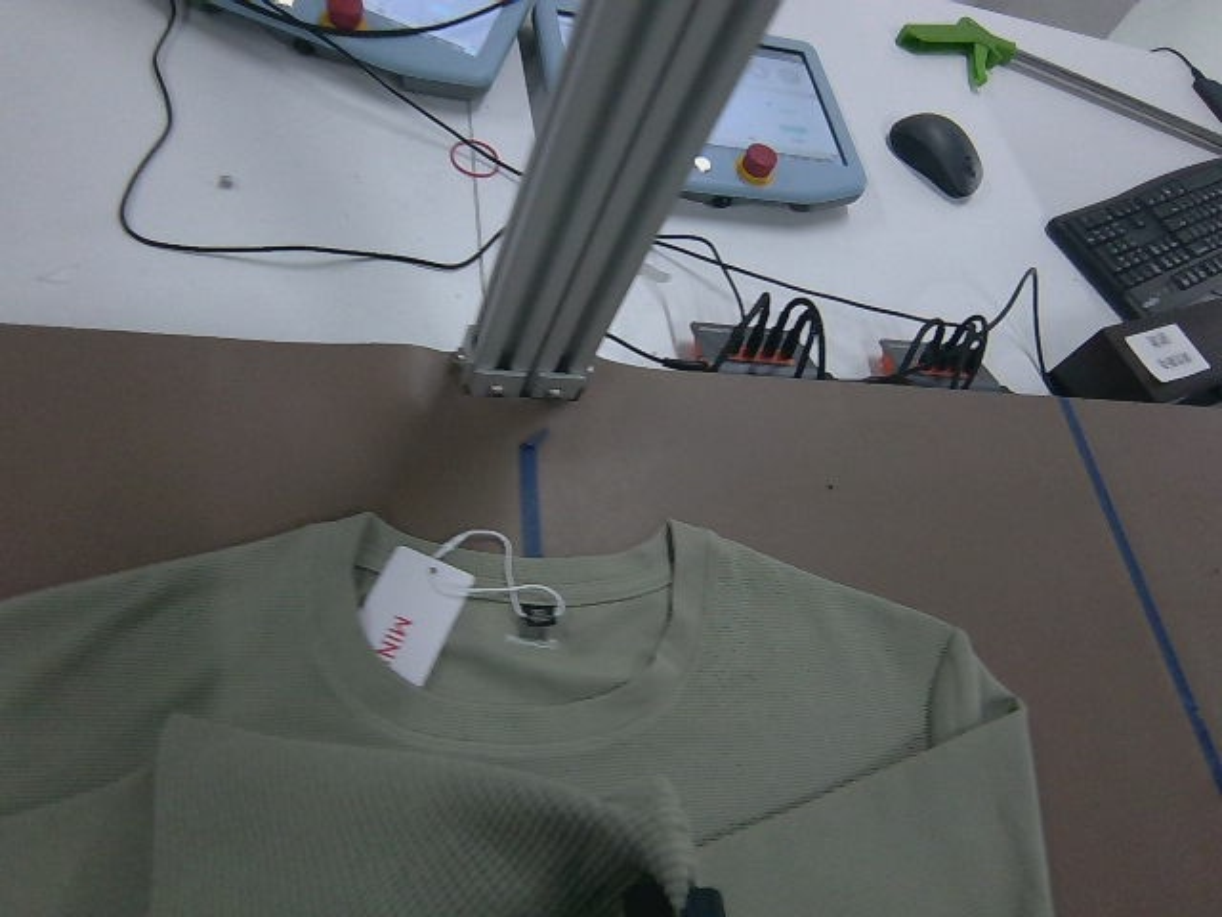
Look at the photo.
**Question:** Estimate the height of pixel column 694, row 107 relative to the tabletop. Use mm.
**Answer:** Roughly 193 millimetres.

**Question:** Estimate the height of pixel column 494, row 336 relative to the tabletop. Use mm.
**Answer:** Roughly 51 millimetres.

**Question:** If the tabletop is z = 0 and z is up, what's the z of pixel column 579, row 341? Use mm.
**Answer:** Roughly 51 millimetres.

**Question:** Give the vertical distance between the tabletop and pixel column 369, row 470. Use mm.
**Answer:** Roughly 0 millimetres.

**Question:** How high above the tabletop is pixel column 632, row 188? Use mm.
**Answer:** Roughly 153 millimetres.

